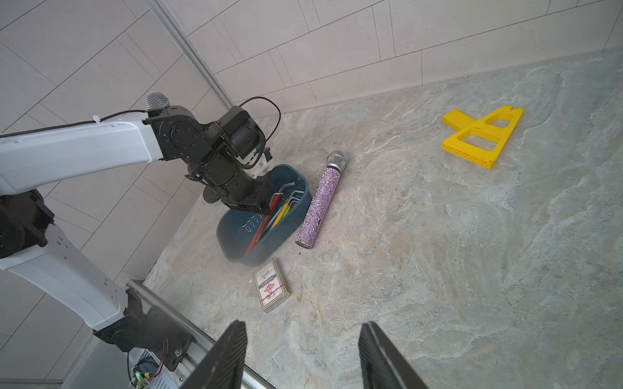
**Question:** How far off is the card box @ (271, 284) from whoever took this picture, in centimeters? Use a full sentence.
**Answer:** Measured from the camera, the card box @ (271, 284) is 44.9 cm away.

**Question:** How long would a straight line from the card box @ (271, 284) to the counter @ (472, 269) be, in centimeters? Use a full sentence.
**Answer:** The distance of the card box @ (271, 284) from the counter @ (472, 269) is about 34.7 cm.

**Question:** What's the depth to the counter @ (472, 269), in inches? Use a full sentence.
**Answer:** The z-distance from the camera to the counter @ (472, 269) is 12.7 in.

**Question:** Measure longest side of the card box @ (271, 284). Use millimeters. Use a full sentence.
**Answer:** The maximum extent of the card box @ (271, 284) is roughly 86 mm.

